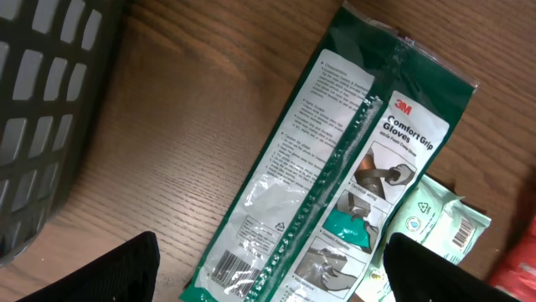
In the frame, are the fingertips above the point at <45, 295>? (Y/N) Y
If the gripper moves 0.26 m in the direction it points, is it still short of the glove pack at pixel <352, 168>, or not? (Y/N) N
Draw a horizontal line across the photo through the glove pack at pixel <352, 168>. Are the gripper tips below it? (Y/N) Y
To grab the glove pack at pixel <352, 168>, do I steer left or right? right
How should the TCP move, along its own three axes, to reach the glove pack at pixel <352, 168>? 0.070 m to the right, 0.041 m down, 0.129 m forward
